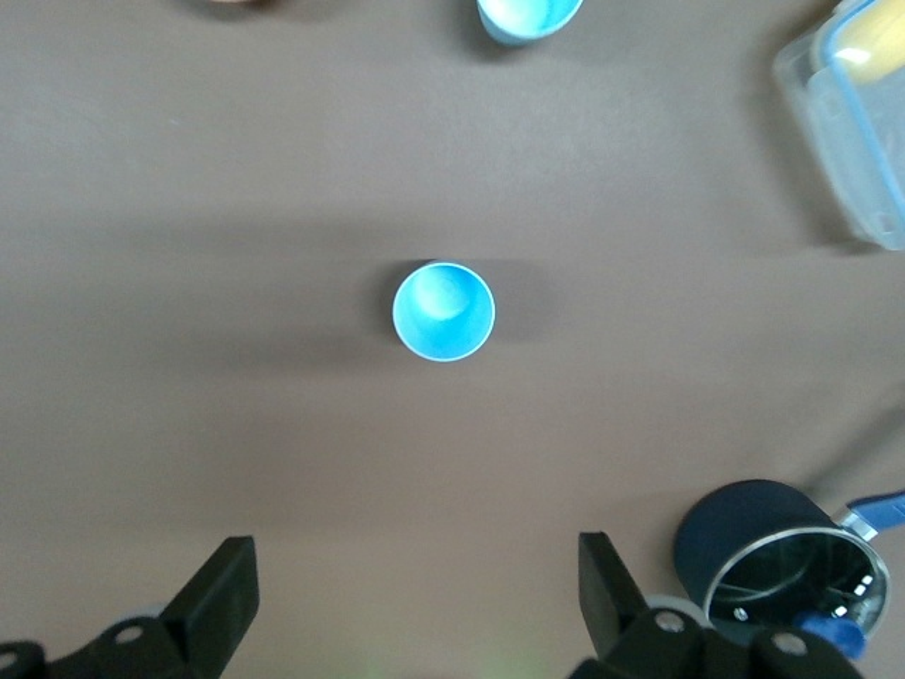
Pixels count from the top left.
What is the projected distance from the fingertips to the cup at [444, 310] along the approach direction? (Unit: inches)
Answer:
12.7 inches in the pointing direction.
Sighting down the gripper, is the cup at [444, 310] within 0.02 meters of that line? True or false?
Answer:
False.
